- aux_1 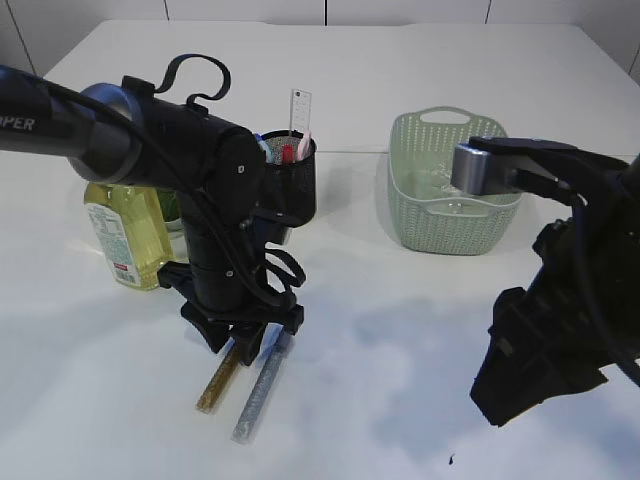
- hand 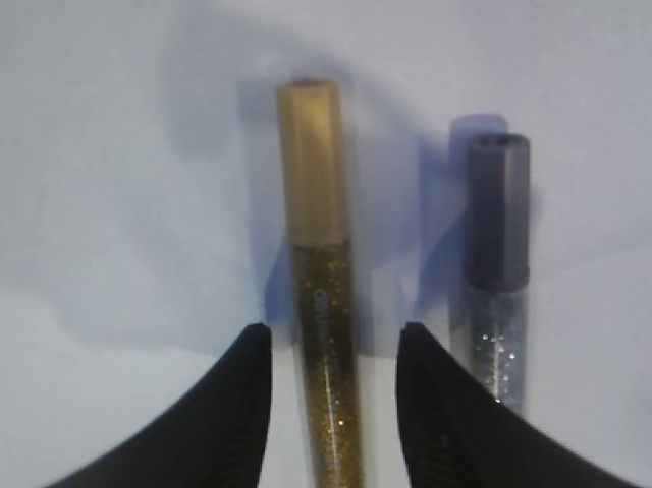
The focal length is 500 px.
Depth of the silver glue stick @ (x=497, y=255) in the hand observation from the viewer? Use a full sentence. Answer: The camera depth at the silver glue stick @ (x=497, y=255) in the hand observation is 4.2 in.
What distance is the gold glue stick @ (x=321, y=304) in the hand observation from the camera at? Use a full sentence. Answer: The camera is separated from the gold glue stick @ (x=321, y=304) in the hand observation by 4.3 in.
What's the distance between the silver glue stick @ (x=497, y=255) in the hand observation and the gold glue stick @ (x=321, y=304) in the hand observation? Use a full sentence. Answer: Going straight from the silver glue stick @ (x=497, y=255) in the hand observation to the gold glue stick @ (x=321, y=304) in the hand observation covers 1.5 in.
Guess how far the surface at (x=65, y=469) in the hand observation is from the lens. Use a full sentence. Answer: The camera is separated from the surface at (x=65, y=469) in the hand observation by 5.7 in.
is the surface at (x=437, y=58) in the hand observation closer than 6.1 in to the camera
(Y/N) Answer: Y.
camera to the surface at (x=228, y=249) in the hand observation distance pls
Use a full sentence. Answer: Looking through the camera, the surface at (x=228, y=249) in the hand observation is about 4.6 in away.
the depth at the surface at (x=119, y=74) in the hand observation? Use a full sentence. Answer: The distance between the camera and the surface at (x=119, y=74) in the hand observation comes out to 4.0 in.
